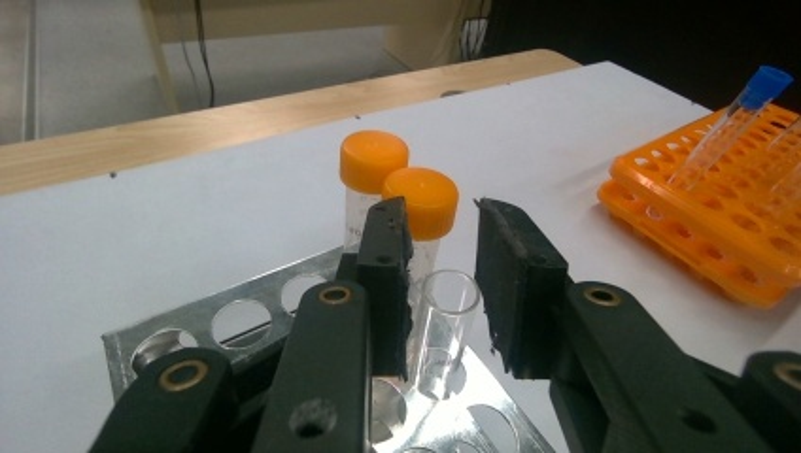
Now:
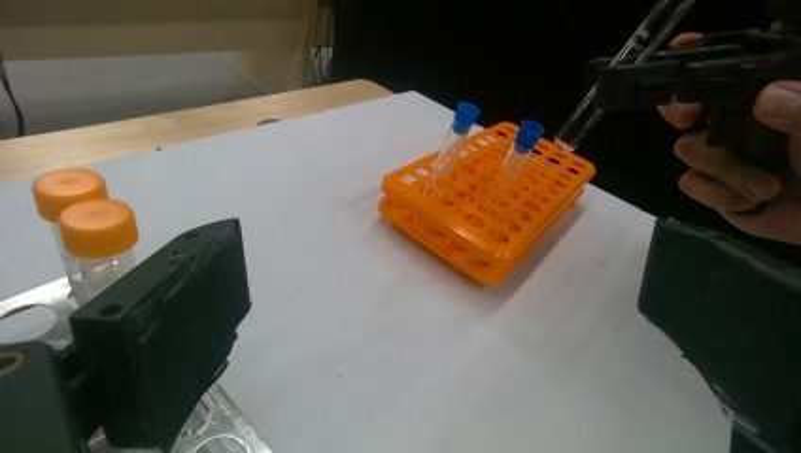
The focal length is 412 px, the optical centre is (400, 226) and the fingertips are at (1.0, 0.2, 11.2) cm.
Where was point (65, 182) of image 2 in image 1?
[371, 146]
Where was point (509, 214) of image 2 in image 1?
[786, 218]
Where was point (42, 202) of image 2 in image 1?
[351, 168]
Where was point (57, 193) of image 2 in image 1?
[370, 158]
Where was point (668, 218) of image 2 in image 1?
out of view
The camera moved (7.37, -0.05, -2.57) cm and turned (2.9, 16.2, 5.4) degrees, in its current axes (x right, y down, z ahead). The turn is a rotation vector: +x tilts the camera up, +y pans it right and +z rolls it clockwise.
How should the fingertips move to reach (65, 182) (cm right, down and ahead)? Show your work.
In image 1: (371, 146)
Lens distortion: small
Corrected for the turn = (371, 146) rotated by (-2.9, -16.2, -5.4) degrees = (242, 172)
Parallax in x = 242 - 65 = 177 px
Pixels from centre = 242 - 400 = -158 px
Depth = (focal length * move right - pixels from centre * move ahead) / parallax = (412 * 7.37 - (-158) * (-2.57)) / 177 = (3036.44 - 406.06) / 177 = 2630.38 / 177 = 14.9 cm
Right of the camera ≈ -12.3 cm
Down from the camera ≈ -1.6 cm
From the fingertips = (right, down, depth) - fingertips = (-12.3, -1.6, 14.9) - (1.0, 0.2, 11.2) = (-13.3, -1.8, 3.7) cm
If I closed now, would that point be between the fingertips? no
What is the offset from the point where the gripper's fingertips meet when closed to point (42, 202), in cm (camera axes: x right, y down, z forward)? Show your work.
In image 1: (351, 168)
Lens distortion: small
Corrected for the turn = (351, 168) rotated by (-2.9, -16.2, -5.4) degrees = (221, 196)
Parallax in x = 221 - 42 = 179 px
Pixels from centre = 221 - 400 = -179 px
Depth = (focal length * move right - pixels from centre * move ahead) / parallax = (412 * 7.37 - (-179) * (-2.57)) / 179 = (3036.44 - 460.03) / 179 = 2576.41 / 179 = 14.4 cm
Right of the camera ≈ -12.7 cm
Down from the camera ≈ -0.8 cm
From the fingertips = (right, down, depth) - fingertips = (-12.7, -0.8, 14.4) - (1.0, 0.2, 11.2) = (-13.7, -1.0, 3.2) cm
If I closed now, would that point be between the fingertips? no
